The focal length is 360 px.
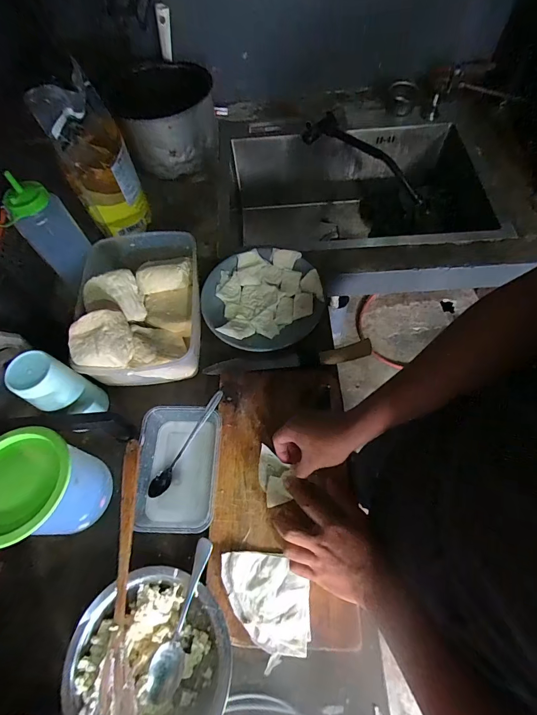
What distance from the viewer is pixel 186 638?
1.444 ft

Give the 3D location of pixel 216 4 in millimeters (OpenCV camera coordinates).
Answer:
(-108, -729, 749)

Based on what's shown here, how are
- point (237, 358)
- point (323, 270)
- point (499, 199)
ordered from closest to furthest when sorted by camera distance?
1. point (237, 358)
2. point (323, 270)
3. point (499, 199)

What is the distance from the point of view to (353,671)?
434 millimetres

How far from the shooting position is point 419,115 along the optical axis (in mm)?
913

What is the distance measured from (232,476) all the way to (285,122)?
867 millimetres

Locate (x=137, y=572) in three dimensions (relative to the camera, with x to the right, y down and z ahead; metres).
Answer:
(-0.161, 0.264, 0.446)

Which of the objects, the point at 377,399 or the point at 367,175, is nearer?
the point at 377,399

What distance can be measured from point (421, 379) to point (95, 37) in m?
0.880

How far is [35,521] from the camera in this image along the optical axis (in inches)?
15.00

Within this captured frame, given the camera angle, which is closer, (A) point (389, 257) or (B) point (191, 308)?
(B) point (191, 308)

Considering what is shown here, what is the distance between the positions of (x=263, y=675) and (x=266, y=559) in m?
0.122

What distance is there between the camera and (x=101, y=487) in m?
0.504

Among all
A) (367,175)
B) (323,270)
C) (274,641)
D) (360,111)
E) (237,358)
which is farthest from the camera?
(367,175)

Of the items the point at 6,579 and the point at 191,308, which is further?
the point at 191,308

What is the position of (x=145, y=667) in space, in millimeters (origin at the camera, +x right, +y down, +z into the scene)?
(-144, 363, 425)

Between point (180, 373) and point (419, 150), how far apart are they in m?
0.843

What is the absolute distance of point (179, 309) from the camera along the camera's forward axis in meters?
0.614

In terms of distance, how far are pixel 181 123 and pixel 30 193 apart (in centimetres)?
35.3

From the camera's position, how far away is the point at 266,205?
106.5 cm

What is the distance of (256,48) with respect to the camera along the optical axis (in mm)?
862

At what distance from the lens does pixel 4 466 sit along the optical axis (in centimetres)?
41.1

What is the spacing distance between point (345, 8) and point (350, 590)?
3.464ft
